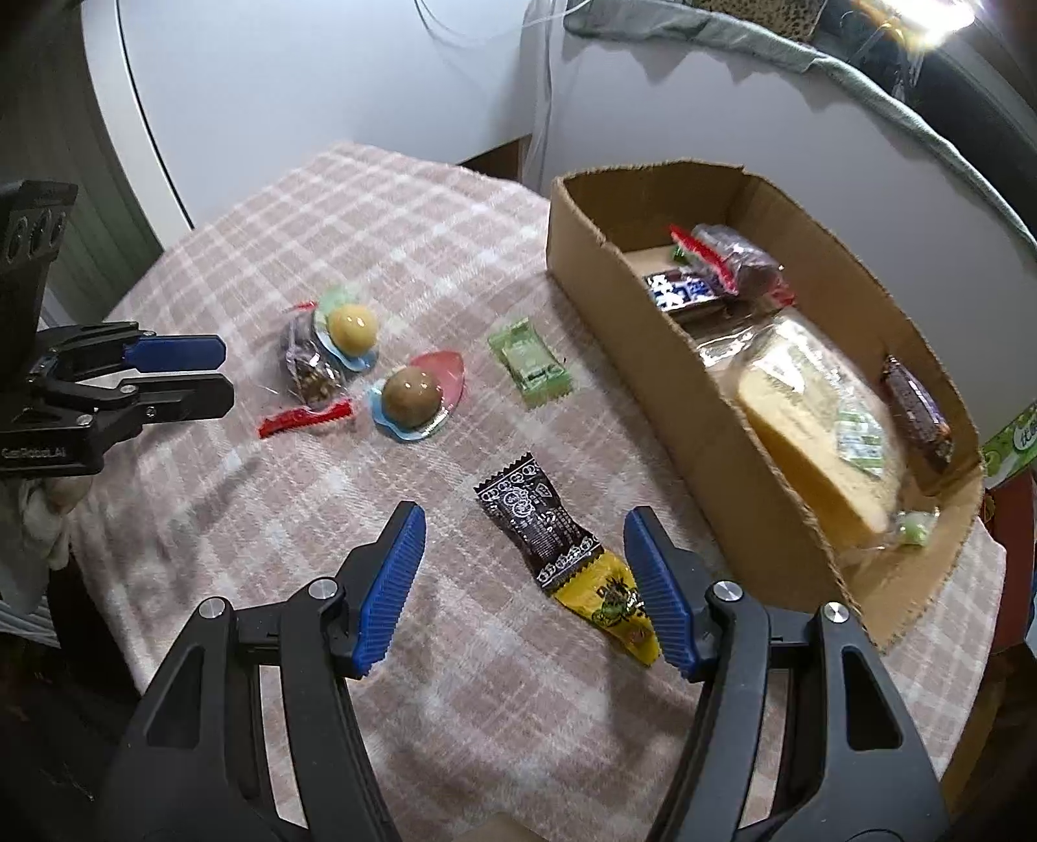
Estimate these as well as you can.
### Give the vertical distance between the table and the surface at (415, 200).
Its height is 0 cm.

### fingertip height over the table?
The tips are 3 cm up.

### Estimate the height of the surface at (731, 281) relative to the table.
Its height is 4 cm.

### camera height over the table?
The camera is at 16 cm.

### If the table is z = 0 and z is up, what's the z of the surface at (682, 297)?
It's 3 cm up.

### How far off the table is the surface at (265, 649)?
Its height is 8 cm.

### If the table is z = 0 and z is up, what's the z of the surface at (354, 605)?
It's 8 cm up.

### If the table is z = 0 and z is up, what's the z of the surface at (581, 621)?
It's 0 cm up.

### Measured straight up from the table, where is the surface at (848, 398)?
It's 4 cm up.

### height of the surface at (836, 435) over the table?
It's 4 cm up.

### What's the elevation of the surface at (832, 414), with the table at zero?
Its height is 4 cm.

